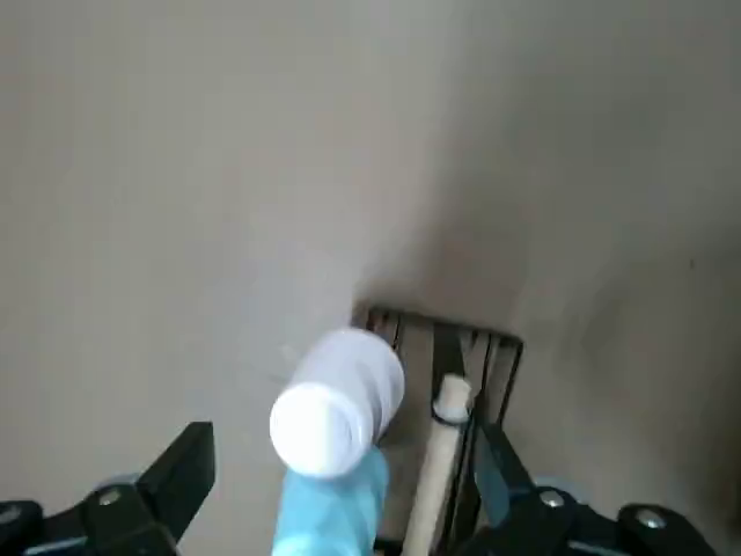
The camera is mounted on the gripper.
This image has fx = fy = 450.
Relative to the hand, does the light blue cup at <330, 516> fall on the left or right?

left

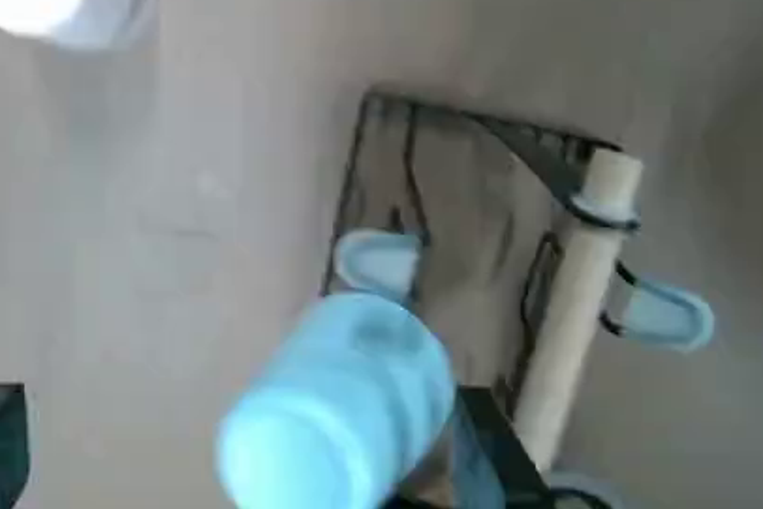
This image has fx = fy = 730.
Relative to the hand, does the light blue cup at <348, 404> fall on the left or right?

right

